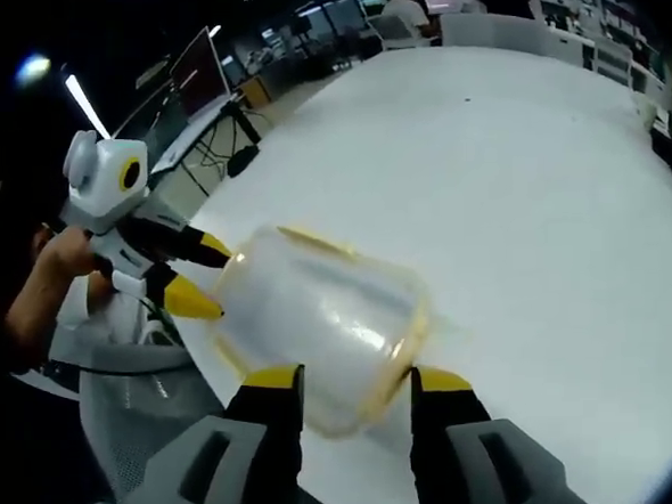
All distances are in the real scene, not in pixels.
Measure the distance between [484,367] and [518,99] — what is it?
0.463 metres

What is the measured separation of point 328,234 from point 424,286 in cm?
12.8

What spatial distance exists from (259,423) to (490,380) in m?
0.162

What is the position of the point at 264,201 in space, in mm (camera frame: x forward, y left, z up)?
(387, 120, 85)

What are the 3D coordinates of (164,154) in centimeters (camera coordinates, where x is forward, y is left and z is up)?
(62.9, 59.7, 34.0)

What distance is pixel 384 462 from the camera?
0.425ft

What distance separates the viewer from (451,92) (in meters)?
0.366

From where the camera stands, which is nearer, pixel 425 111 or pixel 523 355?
pixel 523 355

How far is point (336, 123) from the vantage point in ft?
1.479

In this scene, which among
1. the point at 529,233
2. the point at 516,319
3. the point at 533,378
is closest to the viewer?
the point at 533,378

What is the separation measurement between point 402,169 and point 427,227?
103 mm

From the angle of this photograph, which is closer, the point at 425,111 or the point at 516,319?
the point at 516,319

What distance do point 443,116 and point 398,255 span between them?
27.5 centimetres

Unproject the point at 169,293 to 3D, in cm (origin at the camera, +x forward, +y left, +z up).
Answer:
(14.6, 12.4, -2.9)

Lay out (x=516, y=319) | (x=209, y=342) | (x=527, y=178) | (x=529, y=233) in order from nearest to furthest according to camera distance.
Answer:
(x=516, y=319)
(x=529, y=233)
(x=527, y=178)
(x=209, y=342)

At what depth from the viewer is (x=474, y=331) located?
0.519 ft

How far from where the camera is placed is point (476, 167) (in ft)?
0.795

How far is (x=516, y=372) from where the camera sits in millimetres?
125

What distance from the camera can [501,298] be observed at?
0.160 meters

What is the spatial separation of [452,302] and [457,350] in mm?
40

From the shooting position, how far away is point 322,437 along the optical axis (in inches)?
6.35

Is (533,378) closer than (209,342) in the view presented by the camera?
Yes

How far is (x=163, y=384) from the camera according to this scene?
20.5cm
